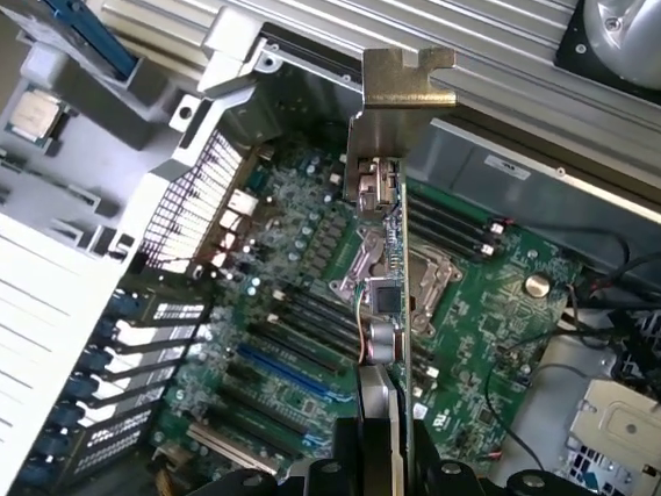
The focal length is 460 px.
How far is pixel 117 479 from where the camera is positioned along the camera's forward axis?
356 mm

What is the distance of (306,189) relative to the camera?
1.412ft

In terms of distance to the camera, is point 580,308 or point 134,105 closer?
point 580,308

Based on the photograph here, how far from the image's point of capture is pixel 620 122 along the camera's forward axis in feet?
1.407

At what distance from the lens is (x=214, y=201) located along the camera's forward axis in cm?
38.7

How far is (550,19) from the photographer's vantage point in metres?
0.453

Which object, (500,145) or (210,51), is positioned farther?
(210,51)

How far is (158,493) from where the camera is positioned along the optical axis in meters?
0.362

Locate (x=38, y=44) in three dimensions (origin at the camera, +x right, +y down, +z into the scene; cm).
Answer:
(-20.7, -14.4, 33.3)

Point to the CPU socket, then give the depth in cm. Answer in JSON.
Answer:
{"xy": [421, 275], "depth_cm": 40.3}

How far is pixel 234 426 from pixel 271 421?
35 mm

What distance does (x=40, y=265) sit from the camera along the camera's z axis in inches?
18.71

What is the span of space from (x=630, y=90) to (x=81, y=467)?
22.33 inches

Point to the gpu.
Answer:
(385, 294)

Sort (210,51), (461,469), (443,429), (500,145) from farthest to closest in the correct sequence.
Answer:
1. (443,429)
2. (210,51)
3. (500,145)
4. (461,469)

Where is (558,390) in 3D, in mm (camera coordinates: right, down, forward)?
(200, 126, 389)

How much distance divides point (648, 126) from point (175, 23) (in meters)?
0.485

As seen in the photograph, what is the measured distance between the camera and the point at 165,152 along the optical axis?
46.2cm

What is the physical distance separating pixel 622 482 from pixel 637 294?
0.531 ft
